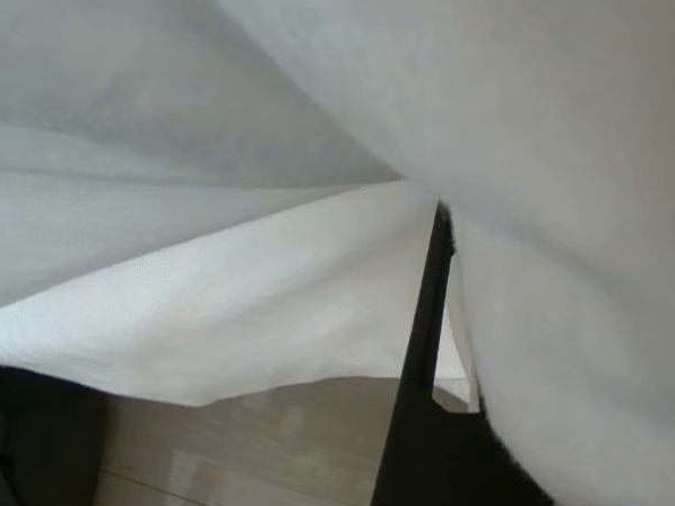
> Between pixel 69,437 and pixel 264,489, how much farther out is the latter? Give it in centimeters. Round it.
12 cm
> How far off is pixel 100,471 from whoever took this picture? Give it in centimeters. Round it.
71 cm
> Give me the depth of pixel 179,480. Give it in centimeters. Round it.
72 cm
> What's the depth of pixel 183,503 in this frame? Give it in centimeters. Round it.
72 cm
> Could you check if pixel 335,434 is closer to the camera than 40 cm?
no
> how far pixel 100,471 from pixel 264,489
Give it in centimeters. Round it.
15 cm
